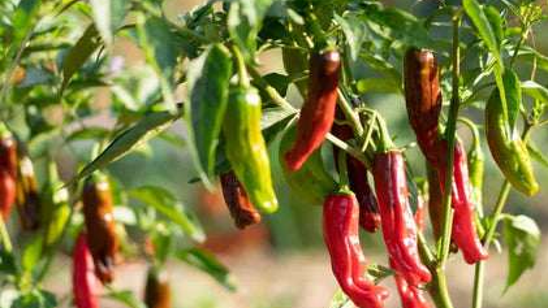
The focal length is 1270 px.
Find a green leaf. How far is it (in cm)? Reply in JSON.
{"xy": [207, 107], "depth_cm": 75.2}
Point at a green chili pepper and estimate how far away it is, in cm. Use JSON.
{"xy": [249, 146], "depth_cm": 80.8}
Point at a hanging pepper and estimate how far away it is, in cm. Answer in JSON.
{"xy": [397, 216], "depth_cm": 88.4}
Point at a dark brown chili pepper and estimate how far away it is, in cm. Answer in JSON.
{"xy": [316, 107], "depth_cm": 81.6}
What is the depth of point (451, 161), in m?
0.88
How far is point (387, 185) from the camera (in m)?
0.87
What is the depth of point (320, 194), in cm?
92.3
